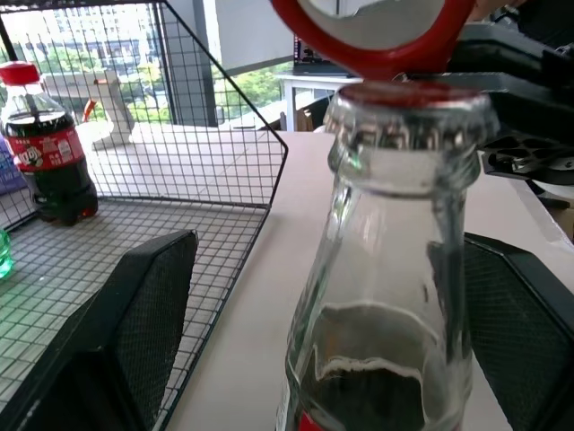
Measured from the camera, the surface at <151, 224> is 34.6 cm away.
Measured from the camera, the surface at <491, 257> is 7.6 cm away.
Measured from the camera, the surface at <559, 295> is 6.4 cm away.
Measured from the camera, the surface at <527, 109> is 9.7 cm away.
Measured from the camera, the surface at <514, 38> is 10.0 cm away.
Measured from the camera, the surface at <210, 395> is 19.3 cm away.
